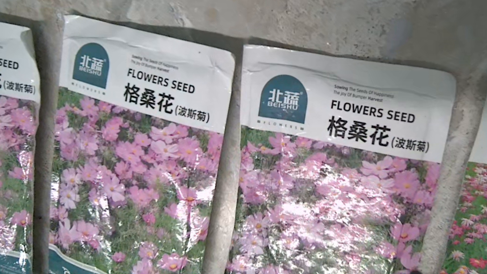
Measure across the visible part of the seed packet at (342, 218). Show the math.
Real size: about 10.6 cm
Edges: (238, 204), (425, 230)
Apparent size = sqrt((425 - 238)^2 + (230 - 204)^2) = 189 px
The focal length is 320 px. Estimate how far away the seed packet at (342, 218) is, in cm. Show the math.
Depth = focal length * real size / apparent size = 320 * 10.6 / 189 = 17.9 cm
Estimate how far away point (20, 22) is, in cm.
20.0
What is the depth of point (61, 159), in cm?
20.6
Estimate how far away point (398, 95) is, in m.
0.168
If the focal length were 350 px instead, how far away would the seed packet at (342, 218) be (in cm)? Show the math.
Depth = focal length * real size / apparent size = 350 * 10.6 / 189 = 19.6 cm
